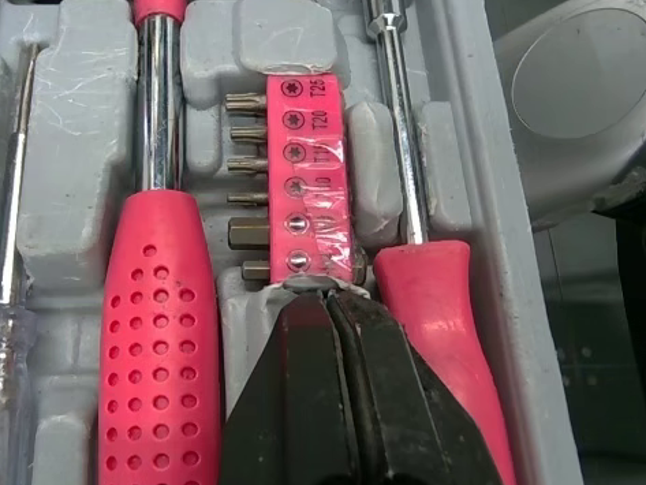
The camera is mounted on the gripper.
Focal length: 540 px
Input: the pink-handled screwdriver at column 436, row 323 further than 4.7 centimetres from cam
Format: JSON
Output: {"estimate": true}
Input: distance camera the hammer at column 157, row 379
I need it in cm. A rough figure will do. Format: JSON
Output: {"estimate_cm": 9}
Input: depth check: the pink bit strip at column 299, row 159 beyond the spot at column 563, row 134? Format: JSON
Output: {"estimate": false}
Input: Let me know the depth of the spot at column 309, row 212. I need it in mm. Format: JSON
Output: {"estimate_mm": 106}
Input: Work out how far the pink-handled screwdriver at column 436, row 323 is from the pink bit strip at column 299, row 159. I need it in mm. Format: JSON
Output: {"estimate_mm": 42}
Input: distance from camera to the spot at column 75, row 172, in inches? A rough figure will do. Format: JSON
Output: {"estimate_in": 4}
